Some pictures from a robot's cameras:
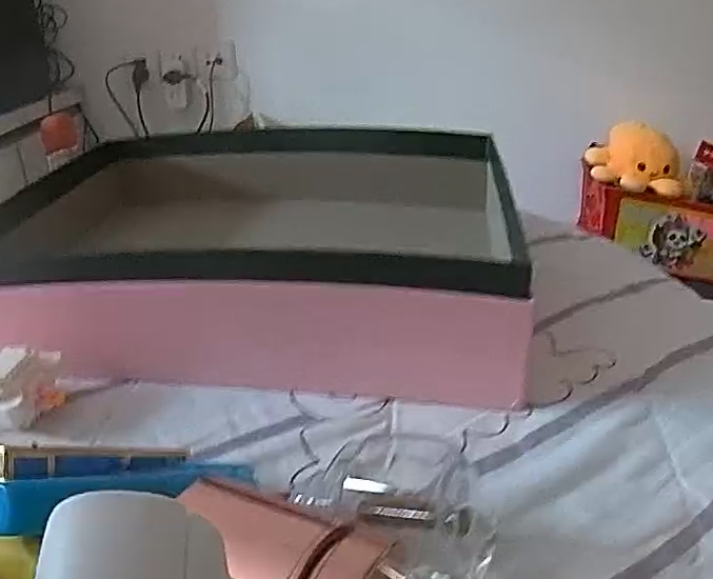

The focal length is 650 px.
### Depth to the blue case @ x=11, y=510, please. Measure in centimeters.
The blue case @ x=11, y=510 sits about 11.9 cm away.

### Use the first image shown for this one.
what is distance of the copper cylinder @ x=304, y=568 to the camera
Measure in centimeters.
It's 12.6 cm away.

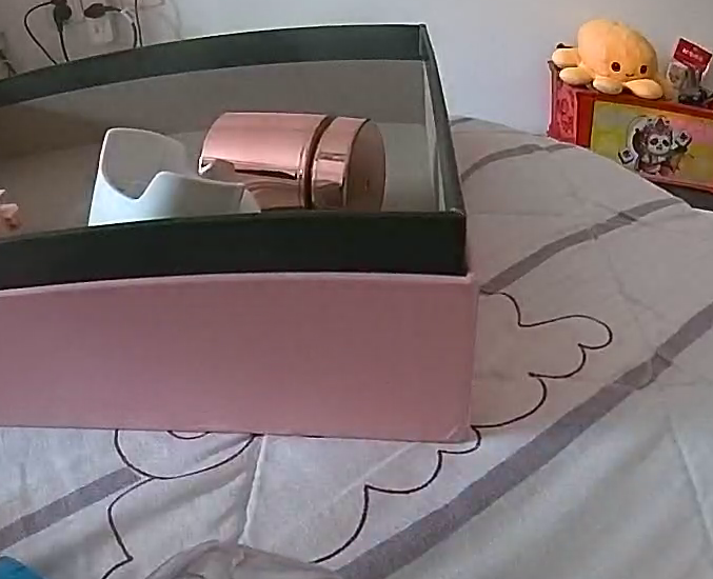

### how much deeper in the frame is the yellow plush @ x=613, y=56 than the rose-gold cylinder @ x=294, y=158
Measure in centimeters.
78.4 cm behind.

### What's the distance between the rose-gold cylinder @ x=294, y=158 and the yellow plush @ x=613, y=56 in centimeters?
About 97.7 cm apart.

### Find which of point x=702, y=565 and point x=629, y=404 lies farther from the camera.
That's point x=629, y=404.

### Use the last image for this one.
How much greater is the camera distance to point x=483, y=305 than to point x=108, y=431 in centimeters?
Approximately 3.9 cm.

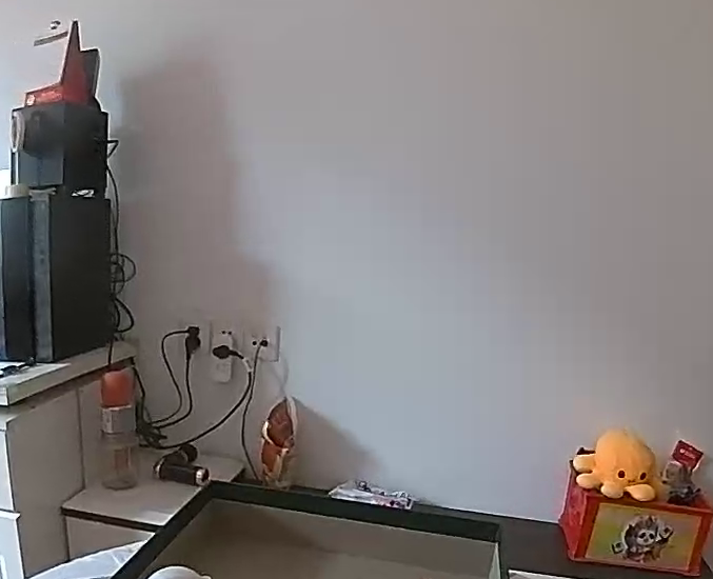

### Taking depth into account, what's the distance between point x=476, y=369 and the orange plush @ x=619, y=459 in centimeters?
Around 38.3 cm.

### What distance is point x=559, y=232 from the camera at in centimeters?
The camera is 143.4 cm from point x=559, y=232.

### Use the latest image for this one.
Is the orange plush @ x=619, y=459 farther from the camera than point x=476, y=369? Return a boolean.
False

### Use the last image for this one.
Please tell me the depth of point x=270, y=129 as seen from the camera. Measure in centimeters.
It's about 151.0 cm away.

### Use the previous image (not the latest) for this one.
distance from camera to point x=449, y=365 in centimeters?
Point x=449, y=365 sits about 14.0 cm away.

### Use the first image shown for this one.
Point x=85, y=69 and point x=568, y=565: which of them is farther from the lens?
Probably point x=85, y=69.

